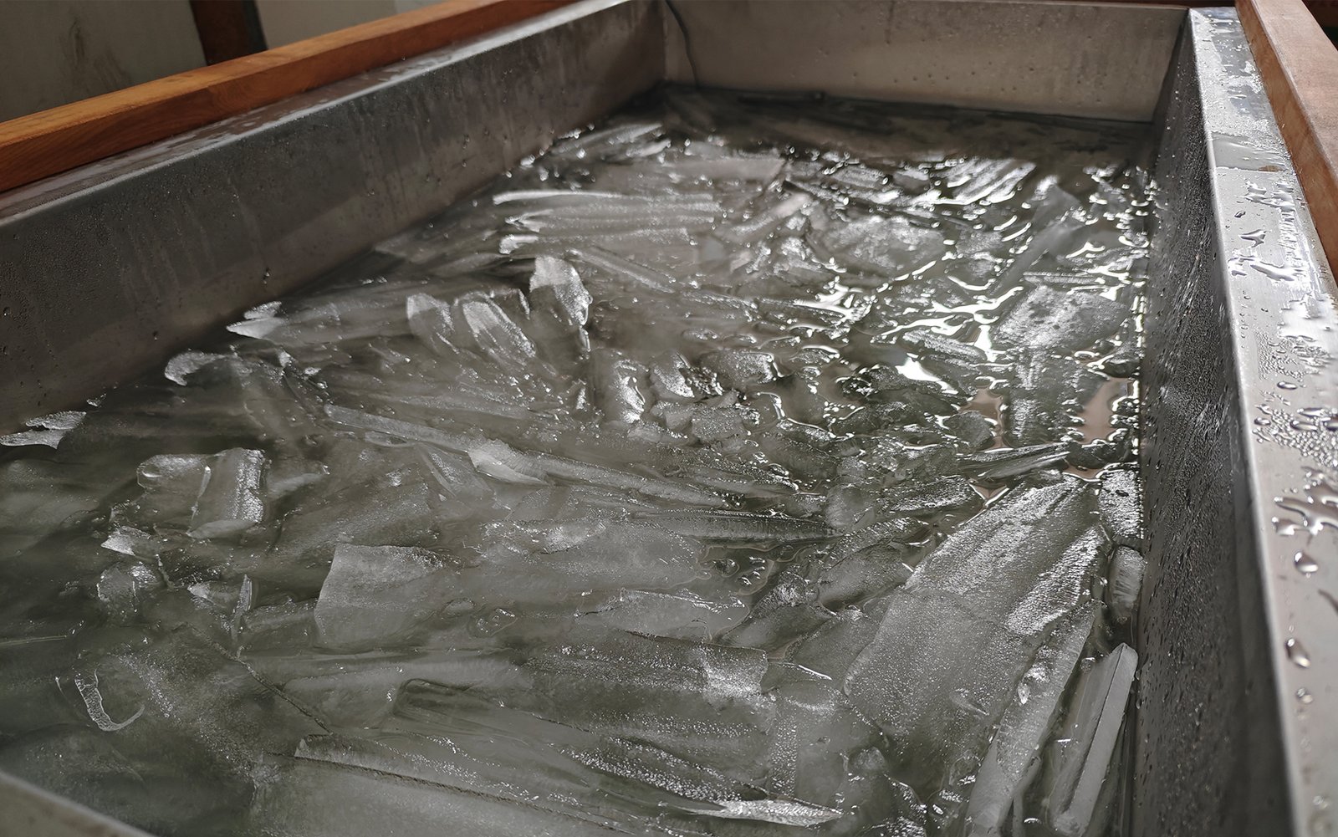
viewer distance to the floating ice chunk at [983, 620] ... 726 mm
